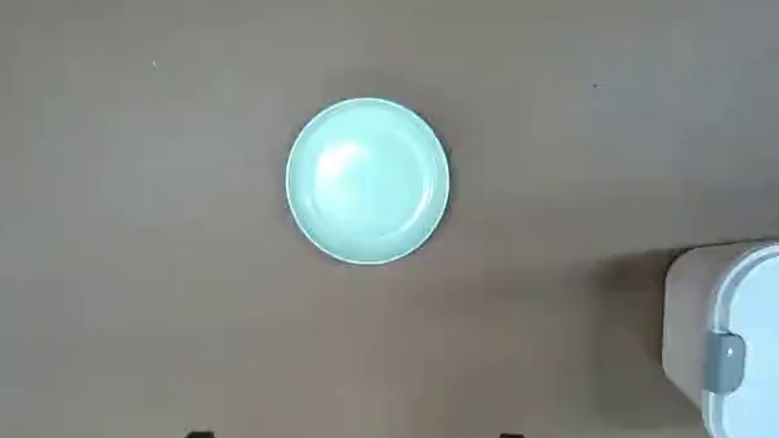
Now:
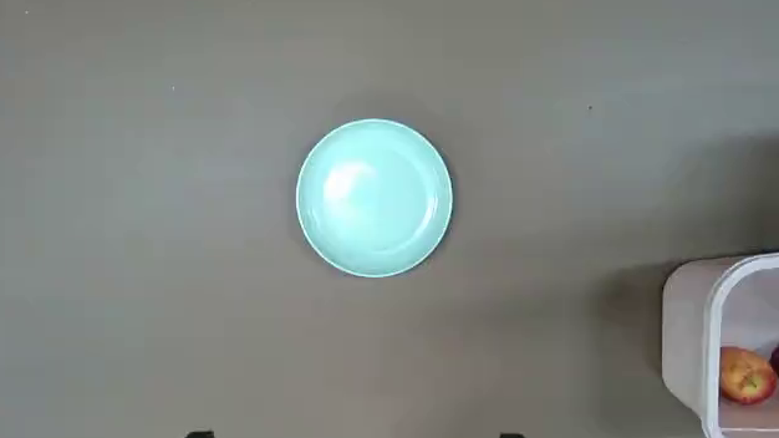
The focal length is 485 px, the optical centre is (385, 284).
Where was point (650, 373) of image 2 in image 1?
[650, 363]
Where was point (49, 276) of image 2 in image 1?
[30, 263]
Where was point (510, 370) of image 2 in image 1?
[508, 359]
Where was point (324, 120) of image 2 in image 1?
[315, 98]
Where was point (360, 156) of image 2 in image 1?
[353, 137]
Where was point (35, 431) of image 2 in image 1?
[21, 420]
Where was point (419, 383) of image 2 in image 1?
[415, 373]
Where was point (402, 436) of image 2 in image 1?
[397, 425]
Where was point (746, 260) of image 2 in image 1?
[756, 247]
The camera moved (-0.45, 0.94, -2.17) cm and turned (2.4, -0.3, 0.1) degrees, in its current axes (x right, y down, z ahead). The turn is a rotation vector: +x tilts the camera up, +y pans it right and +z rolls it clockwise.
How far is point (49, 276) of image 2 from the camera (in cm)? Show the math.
Match in image 1: (30, 263)
Lens distortion: small
Corrected for the turn = (30, 263) rotated by (-2.4, 0.3, -0.1) degrees = (34, 284)
Shift in x = 34 − 49 = -15 px
Pixels from centre = 34 − 385 = -351 px
Depth = (focal length × move right − pixels from centre × move ahead) ÷ shift = (485 × (-0.45) − (-351) × (-2.17)) ÷ (-15) = (-218.25 − 761.67) ÷ (-15) = -979.92 ÷ (-15) = 65.3 cm
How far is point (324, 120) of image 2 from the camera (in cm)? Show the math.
Match in image 1: (315, 98)
Lens distortion: small
Corrected for the turn = (315, 98) rotated by (-2.4, 0.3, -0.1) degrees = (318, 121)
Shift in x = 318 − 324 = -6 px, too small to triangulate
Depth by eye ≈ 62.6 cm
